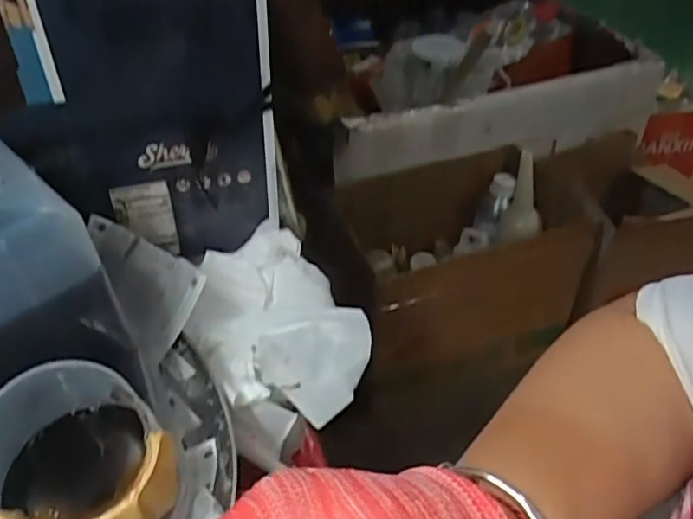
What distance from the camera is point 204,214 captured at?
53.1 cm

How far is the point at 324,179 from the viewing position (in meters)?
1.29

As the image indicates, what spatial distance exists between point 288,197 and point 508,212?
863 millimetres

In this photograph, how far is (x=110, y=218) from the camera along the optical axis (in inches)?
19.83

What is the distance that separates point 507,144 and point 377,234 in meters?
0.38

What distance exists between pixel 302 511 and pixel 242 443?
0.27 metres

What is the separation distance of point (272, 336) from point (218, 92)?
0.19 m

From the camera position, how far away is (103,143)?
0.46 meters

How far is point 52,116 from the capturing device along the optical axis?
0.44m

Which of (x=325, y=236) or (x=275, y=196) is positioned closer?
(x=275, y=196)

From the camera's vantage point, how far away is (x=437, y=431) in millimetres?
1188

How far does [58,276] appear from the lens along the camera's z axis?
1.076 feet

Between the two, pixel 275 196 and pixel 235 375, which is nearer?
pixel 235 375

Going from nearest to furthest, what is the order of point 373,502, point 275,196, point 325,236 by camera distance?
point 373,502
point 275,196
point 325,236

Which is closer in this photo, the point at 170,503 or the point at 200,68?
the point at 170,503

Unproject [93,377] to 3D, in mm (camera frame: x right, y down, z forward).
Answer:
(-135, 63, 326)

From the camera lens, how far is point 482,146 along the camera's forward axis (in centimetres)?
136.4

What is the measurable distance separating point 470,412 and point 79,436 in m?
0.95

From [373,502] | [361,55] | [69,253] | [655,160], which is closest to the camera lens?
[373,502]

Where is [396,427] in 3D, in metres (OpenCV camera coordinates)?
(0.095, 0.321, 1.163)

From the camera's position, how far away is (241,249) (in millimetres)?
557

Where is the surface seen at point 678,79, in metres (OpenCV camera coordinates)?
(1.105, -0.601, 2.033)

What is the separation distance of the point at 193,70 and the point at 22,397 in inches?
10.30
